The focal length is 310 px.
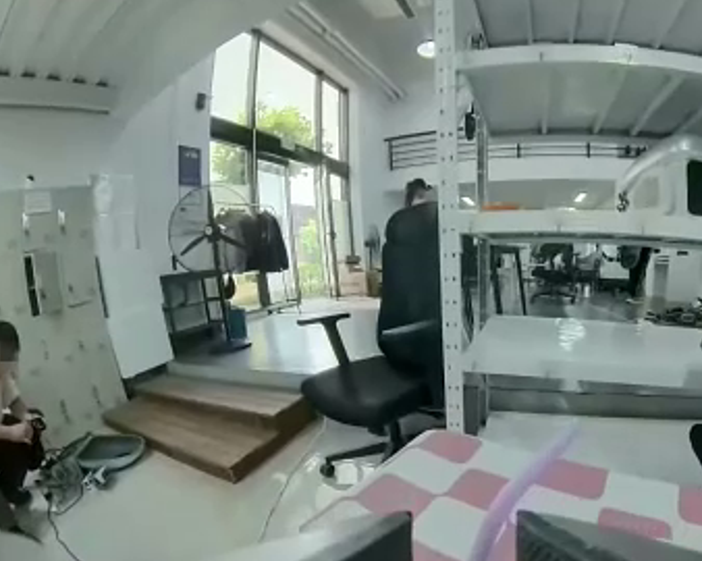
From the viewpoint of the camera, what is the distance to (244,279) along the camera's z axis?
4718mm

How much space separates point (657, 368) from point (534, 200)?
630.4 cm

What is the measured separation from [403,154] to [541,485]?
6.97 metres

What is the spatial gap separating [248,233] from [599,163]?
6.10 metres

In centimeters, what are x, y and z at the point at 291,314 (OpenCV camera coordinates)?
(-81.7, 45.2, 450.3)

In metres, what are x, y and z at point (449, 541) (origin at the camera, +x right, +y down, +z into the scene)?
(0.079, 0.251, 0.227)

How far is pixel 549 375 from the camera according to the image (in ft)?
2.10

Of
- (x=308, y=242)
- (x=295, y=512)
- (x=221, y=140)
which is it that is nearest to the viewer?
(x=295, y=512)

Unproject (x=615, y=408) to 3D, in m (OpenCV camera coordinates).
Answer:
(1.149, 0.527, 0.971)

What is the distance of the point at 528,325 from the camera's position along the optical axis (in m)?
1.03

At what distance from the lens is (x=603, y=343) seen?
0.72 m

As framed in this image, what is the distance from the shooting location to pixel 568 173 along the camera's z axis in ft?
17.23

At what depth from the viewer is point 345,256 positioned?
621.0cm

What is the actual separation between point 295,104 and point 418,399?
5775 mm

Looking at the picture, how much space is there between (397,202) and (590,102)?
607.3cm

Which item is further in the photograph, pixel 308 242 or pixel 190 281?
pixel 308 242

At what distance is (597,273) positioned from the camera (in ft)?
13.89

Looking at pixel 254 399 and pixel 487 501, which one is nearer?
pixel 487 501

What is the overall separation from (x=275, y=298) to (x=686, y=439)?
5088 mm

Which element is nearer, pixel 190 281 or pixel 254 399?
pixel 254 399

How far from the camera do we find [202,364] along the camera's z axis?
253.2cm

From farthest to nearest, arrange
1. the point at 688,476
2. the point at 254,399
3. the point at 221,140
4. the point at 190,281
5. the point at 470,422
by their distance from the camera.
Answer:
the point at 221,140
the point at 190,281
the point at 254,399
the point at 470,422
the point at 688,476

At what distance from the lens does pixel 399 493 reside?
313 millimetres
